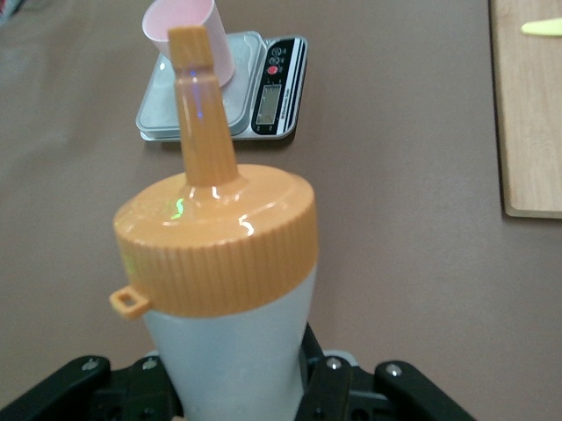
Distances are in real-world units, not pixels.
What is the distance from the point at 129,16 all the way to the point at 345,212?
519 mm

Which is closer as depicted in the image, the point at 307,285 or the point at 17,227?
the point at 307,285

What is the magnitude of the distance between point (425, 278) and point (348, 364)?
0.670 ft

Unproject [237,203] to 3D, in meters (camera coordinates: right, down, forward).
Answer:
(-0.011, -0.002, 0.082)

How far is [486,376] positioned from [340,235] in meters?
0.161

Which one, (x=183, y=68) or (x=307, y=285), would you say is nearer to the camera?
(x=183, y=68)

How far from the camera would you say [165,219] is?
0.259ft

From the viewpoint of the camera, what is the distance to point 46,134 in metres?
0.511

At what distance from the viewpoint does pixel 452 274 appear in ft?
0.948

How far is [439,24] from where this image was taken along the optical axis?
390 millimetres

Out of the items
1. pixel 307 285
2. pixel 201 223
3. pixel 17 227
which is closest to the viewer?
pixel 201 223

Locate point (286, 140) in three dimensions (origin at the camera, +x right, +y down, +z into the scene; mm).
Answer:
(4, -81, 386)

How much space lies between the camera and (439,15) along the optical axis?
39.5cm

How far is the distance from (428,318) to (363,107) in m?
0.228

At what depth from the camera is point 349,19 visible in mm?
430

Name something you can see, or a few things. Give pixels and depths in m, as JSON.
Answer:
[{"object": "pink cup", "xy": [158, 27], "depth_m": 0.329}]

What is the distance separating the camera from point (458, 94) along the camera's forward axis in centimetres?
35.0

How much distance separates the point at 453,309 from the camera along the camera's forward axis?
27.9 cm
